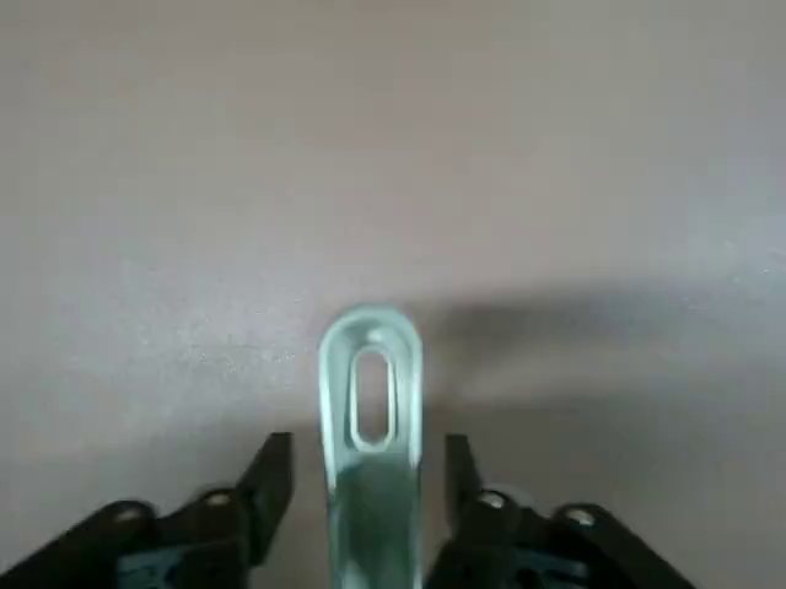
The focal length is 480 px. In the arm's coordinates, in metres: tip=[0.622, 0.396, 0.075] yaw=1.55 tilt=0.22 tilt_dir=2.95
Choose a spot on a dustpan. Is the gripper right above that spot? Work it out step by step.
Dustpan: pixel (375, 471)
Spot straight below the gripper: (370, 455)
Error right in the picture ≈ 0.001 m
Error up in the picture ≈ -0.003 m
Picture right, in the arm's axes = (cos(yaw), sin(yaw)) = (cos(1.55), sin(1.55)) = (0.021, 1.000)
Picture up, in the arm's axes = (-sin(yaw), cos(yaw)) = (-1.000, 0.021)
Move = error right × picture right + error up × picture up = 0.001 × (0.021, 1.000) + (-0.003) × (-1.000, 0.021) = (0.003, 0.001) m
Target = tip + move = (0.622, 0.396) + (0.003, 0.001) = (0.625, 0.397) m
Distance to move = √(0.003² + 0.001²) = 0.003 m
Lined up (within 0.02 m)? 0.003 < 0.02, so yes
